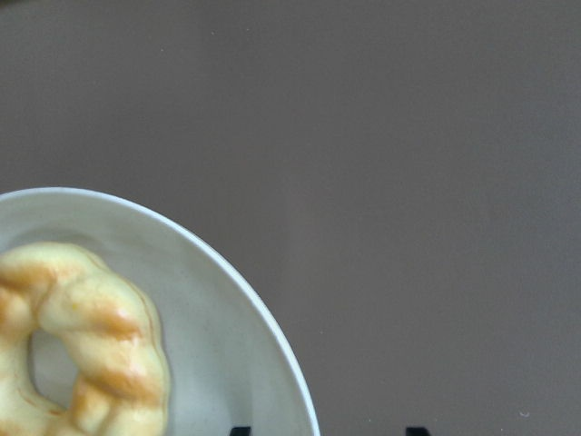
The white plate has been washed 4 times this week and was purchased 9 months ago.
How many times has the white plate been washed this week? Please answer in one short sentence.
The white plate has been washed 4 times this week.

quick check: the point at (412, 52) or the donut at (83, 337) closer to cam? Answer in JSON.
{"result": "donut at (83, 337)"}

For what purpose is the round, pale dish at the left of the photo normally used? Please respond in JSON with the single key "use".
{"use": "holding or serving food"}

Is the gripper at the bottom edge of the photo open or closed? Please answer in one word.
Open

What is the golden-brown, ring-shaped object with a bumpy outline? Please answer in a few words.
A ring-shaped donut

